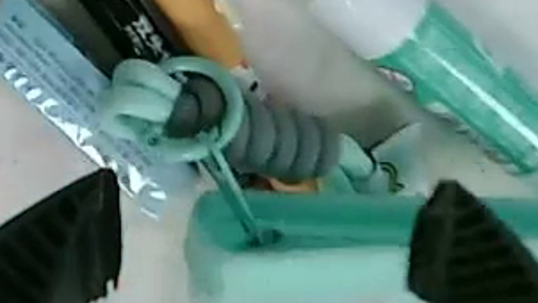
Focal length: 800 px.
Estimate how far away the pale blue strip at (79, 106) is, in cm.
17.4
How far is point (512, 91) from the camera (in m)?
0.191
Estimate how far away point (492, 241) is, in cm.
11.4
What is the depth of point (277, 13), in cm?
19.2
